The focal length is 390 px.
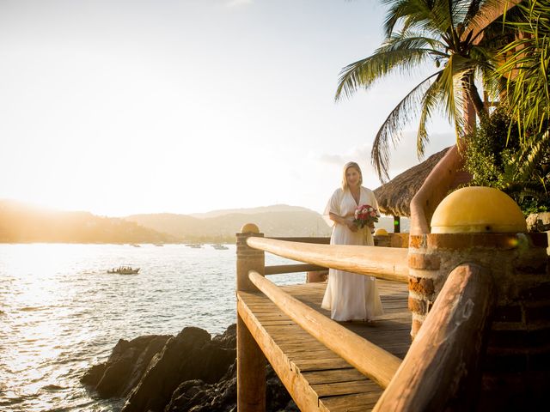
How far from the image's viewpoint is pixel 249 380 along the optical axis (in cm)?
484

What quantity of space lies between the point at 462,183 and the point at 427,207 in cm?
160

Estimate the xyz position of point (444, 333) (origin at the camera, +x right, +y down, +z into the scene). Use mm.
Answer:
(347, 261, 793)

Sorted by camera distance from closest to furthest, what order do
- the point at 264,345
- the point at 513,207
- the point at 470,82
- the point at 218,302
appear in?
the point at 513,207 → the point at 264,345 → the point at 470,82 → the point at 218,302

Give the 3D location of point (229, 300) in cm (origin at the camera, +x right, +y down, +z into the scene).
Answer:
(-481, 993, 4056)

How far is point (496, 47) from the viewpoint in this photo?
1023 cm

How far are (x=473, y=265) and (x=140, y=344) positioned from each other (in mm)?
17651

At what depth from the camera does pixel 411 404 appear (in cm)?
66

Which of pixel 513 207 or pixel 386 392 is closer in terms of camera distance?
pixel 386 392

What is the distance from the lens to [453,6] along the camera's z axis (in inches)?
406

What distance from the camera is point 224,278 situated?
219ft

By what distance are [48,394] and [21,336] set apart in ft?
44.5

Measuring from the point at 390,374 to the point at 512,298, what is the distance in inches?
23.1

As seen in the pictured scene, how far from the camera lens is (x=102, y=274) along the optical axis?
75375 millimetres

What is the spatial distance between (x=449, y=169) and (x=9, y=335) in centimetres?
3035

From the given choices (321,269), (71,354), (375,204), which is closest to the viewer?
(375,204)

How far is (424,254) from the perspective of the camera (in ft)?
3.92

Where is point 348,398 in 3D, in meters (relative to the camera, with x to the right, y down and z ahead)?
(0.36, 0.96, 1.92)

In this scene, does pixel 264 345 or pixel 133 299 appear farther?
pixel 133 299

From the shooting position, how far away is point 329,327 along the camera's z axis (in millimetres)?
2092

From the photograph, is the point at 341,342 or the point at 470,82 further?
the point at 470,82

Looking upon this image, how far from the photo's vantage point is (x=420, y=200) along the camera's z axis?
10414 millimetres

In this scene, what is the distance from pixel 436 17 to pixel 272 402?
1002cm
